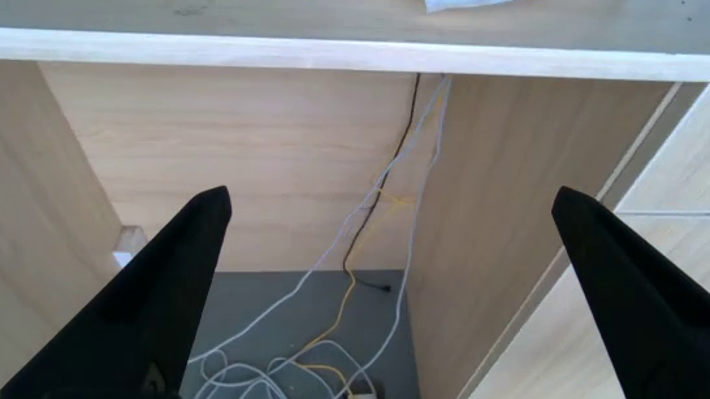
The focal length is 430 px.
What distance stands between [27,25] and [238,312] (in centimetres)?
98.0

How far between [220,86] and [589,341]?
72.9 centimetres

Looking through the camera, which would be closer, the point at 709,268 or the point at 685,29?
the point at 685,29

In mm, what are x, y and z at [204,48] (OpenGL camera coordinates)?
(-85, 85, -244)

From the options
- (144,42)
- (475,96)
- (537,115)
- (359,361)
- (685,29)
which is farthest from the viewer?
(359,361)

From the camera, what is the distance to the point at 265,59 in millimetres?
249

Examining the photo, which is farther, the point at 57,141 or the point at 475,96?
the point at 57,141

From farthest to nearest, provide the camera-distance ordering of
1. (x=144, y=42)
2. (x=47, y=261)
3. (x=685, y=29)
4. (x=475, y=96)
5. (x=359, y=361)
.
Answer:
(x=359, y=361)
(x=47, y=261)
(x=475, y=96)
(x=685, y=29)
(x=144, y=42)

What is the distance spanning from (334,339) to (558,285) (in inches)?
29.46

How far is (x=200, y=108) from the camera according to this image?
0.83 m

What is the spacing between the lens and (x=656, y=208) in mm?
398

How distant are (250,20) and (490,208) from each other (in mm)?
457

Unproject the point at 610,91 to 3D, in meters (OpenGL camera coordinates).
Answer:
(0.219, 0.092, -0.363)

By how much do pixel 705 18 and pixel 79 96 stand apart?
2.978 ft

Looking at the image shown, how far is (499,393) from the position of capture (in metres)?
0.67

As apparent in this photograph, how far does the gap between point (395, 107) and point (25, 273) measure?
28.07 inches

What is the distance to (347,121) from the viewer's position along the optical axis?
858 mm

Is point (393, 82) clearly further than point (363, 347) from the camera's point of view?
No

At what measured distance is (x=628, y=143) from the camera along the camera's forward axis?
341 millimetres

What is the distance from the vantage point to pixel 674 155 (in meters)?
0.34

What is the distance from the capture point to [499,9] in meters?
0.27

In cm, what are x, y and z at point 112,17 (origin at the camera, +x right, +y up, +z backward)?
(-13.8, 10.3, -24.6)

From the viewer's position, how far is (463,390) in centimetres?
71.0
